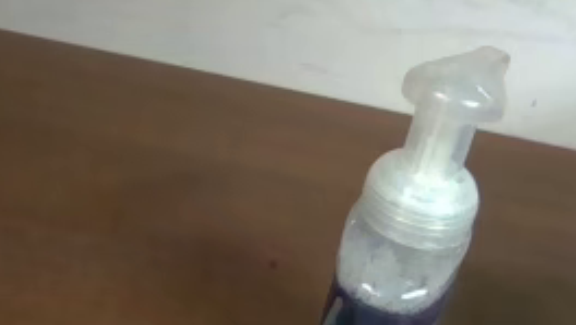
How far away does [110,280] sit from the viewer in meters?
0.377

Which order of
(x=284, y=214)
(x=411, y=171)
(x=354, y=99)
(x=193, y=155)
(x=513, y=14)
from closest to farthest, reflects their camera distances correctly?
(x=411, y=171) < (x=284, y=214) < (x=193, y=155) < (x=513, y=14) < (x=354, y=99)

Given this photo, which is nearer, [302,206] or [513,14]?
[302,206]

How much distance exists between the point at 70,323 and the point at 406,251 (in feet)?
0.611

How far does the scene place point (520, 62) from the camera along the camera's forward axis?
603mm

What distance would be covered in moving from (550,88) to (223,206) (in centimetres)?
31.8

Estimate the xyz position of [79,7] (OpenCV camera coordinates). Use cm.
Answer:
(-18.6, -13.8, 62.8)

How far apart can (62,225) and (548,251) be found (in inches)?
12.37

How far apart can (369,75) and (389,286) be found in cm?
39.7

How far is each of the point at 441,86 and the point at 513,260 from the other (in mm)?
255

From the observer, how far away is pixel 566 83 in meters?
0.606

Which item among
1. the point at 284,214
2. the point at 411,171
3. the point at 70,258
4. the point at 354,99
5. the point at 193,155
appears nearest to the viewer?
the point at 411,171

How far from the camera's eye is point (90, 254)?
393 millimetres

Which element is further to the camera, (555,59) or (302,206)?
(555,59)

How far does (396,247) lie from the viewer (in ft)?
0.800

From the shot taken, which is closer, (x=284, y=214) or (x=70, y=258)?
(x=70, y=258)

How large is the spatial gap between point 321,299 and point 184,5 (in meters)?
0.326

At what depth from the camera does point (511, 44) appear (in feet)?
1.959

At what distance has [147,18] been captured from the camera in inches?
24.59

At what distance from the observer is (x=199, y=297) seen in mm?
378

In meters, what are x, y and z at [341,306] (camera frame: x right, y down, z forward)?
(0.019, 0.053, 0.261)

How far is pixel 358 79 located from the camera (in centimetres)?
62.8

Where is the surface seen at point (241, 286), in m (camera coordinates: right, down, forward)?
(-0.026, 0.069, 0.393)
